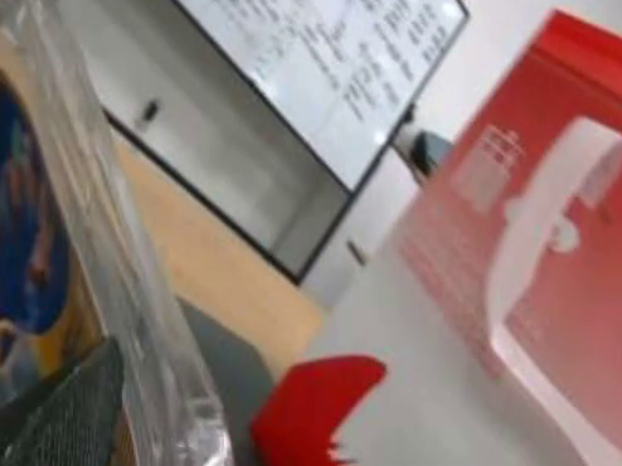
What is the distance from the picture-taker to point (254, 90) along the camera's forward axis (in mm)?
2774

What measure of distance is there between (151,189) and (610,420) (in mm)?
497

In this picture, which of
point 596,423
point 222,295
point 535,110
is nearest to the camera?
point 596,423

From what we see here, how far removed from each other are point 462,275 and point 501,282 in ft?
0.183

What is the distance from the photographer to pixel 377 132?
3114 millimetres

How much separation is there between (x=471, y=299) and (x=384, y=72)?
275.1 cm

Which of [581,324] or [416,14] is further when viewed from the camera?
[416,14]

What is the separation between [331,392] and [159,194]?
0.348m

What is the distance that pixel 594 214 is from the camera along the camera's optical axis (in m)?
0.298

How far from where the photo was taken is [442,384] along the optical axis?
0.330 m

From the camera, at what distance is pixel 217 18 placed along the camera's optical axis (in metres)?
2.555

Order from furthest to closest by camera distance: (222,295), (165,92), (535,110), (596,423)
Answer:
(165,92) → (222,295) → (535,110) → (596,423)

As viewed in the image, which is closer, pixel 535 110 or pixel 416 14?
pixel 535 110

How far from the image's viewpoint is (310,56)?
109.93 inches

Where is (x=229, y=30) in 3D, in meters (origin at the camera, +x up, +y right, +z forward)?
(0.630, -0.336, 2.597)

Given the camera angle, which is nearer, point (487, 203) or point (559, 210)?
point (559, 210)

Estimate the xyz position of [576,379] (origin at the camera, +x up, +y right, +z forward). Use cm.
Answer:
(-5.3, 12.7, 28.7)

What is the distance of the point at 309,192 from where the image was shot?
3.280 m

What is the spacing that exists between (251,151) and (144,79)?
23.02 inches

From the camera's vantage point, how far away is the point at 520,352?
277 millimetres

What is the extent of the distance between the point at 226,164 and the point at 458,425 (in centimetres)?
277.5

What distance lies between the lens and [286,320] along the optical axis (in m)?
0.711

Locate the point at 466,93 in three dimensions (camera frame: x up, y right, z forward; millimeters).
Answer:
(555, 834, 3290)
